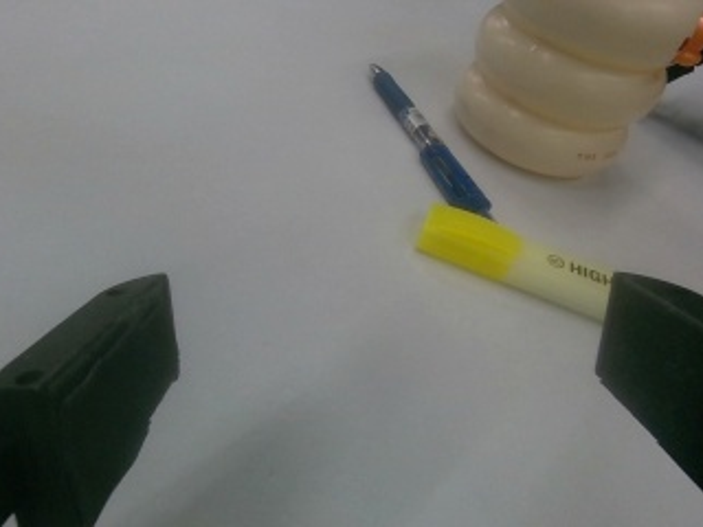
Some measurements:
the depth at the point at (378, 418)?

15 cm

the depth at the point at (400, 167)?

25 cm

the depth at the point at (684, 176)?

31 cm

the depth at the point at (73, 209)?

18 cm

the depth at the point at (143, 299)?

8 cm

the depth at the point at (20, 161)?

19 cm

